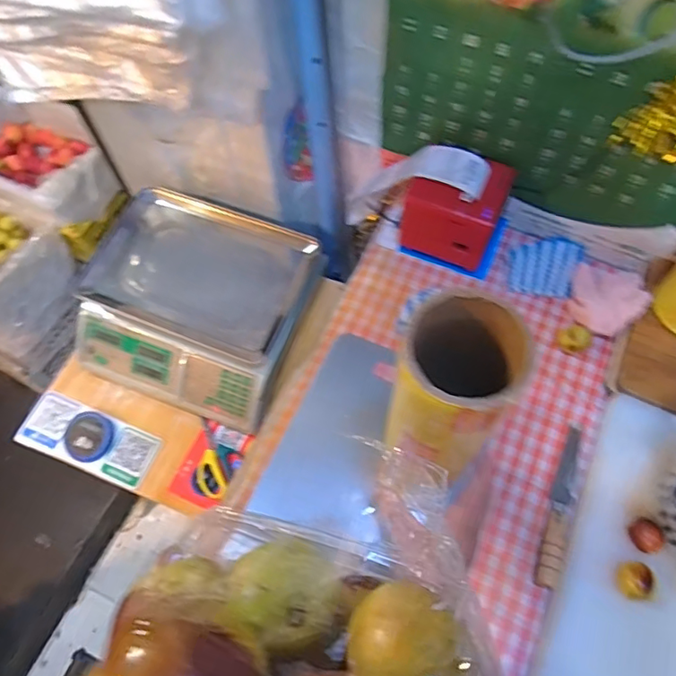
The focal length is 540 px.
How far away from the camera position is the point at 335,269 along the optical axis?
3.354 feet

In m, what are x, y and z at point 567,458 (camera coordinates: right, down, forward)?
(0.287, 0.151, 0.682)

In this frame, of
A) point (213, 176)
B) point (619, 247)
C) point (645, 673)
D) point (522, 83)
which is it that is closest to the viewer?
point (645, 673)

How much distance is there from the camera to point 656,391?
684 mm

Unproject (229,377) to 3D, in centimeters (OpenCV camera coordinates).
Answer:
(-16.7, 6.2, 83.8)

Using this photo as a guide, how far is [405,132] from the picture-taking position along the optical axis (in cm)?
79.7

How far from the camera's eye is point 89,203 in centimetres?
127.0

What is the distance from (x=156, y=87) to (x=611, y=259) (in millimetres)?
662

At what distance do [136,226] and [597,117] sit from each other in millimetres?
700

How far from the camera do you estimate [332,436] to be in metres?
0.727

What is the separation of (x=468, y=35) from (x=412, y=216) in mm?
231

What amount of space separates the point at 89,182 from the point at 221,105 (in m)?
0.740

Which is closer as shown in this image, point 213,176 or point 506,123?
point 506,123

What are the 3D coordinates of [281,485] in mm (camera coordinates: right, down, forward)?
(-72, 190, 702)

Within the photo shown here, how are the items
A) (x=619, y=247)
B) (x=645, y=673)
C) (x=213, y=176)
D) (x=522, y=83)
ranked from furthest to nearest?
(x=213, y=176) > (x=619, y=247) > (x=522, y=83) > (x=645, y=673)

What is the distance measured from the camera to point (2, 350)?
4.208 ft

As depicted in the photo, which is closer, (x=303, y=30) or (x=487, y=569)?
(x=487, y=569)

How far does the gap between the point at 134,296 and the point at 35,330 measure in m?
0.585

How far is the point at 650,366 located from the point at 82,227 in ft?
3.939

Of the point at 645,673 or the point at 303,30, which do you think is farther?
the point at 303,30

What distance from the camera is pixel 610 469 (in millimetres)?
663

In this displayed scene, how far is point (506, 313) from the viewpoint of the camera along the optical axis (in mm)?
357

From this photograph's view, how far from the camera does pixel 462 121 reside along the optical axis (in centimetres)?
73.7
